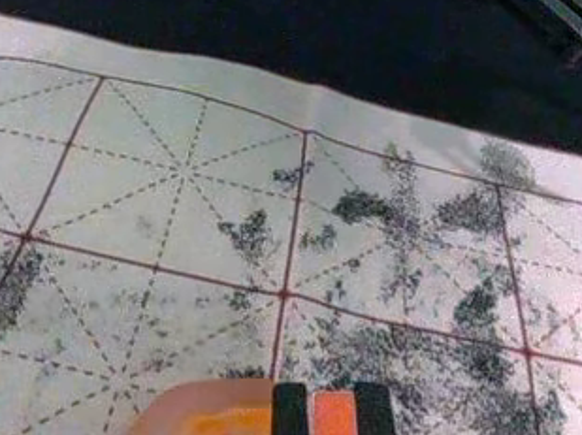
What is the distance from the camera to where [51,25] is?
37.0 centimetres

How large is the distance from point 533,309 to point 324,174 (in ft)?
0.35

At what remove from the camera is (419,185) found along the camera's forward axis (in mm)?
350

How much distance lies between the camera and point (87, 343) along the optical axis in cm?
25.2

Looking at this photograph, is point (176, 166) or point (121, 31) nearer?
point (176, 166)

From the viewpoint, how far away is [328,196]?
327 mm

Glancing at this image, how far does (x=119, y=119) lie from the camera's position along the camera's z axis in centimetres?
33.0

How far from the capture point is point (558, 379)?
288 millimetres

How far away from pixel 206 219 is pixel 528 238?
148mm

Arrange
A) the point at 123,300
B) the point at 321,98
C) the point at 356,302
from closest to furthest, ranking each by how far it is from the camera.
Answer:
the point at 123,300
the point at 356,302
the point at 321,98

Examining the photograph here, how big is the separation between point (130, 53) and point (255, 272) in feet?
0.47

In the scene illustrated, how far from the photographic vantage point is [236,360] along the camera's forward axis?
262 millimetres

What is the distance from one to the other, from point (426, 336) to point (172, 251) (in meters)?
0.10

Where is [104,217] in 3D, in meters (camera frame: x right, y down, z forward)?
(-0.073, 0.000, 0.291)

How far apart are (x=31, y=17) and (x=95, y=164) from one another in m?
0.11

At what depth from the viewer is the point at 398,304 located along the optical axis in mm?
296

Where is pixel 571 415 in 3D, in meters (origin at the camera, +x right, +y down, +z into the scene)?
(0.104, 0.073, 0.278)

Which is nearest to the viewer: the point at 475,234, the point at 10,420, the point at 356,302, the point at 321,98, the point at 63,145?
the point at 10,420

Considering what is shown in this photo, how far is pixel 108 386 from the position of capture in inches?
9.59

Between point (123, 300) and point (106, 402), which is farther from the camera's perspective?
point (123, 300)

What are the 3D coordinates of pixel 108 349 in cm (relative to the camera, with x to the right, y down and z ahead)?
(-6.1, 4.4, 25.3)

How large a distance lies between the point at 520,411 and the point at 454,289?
0.184 ft

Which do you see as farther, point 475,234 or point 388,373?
point 475,234
